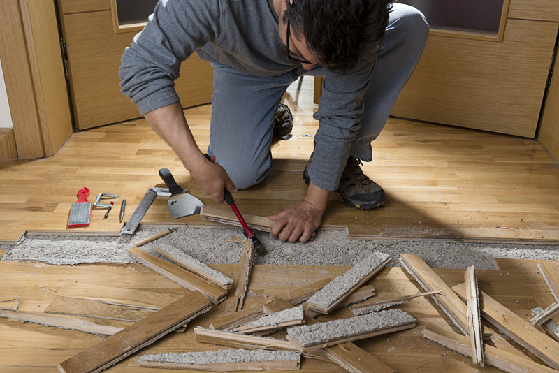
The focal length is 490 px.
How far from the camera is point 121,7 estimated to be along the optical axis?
8.44ft

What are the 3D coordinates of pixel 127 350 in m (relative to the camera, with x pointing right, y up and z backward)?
(-0.40, -0.43, -1.26)

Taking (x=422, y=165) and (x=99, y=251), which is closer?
(x=99, y=251)

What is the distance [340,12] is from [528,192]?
4.92 ft

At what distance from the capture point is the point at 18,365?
1.24 metres

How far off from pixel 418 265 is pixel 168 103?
0.96 meters

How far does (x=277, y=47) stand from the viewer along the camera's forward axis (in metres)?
1.61

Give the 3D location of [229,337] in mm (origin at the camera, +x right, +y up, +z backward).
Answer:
(-135, -407, -1312)

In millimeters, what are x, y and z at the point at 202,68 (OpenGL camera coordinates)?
(-471, 718, -2959)

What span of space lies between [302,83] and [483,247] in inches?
86.5

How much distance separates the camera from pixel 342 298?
1445 mm

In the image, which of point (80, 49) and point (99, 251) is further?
point (80, 49)

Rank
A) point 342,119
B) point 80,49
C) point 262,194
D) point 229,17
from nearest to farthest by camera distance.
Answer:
point 229,17 → point 342,119 → point 262,194 → point 80,49

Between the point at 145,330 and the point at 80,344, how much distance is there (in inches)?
7.1

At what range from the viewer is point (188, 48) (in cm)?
144

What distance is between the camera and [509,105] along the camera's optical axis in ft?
8.58

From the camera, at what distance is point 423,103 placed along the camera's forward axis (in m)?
2.81

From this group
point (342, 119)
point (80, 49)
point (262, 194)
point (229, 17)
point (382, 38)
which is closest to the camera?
point (382, 38)

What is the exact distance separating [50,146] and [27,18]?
0.58 metres

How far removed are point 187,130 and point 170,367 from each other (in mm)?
673

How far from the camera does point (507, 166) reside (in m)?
2.36

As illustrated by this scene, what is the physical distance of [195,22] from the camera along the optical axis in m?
1.40
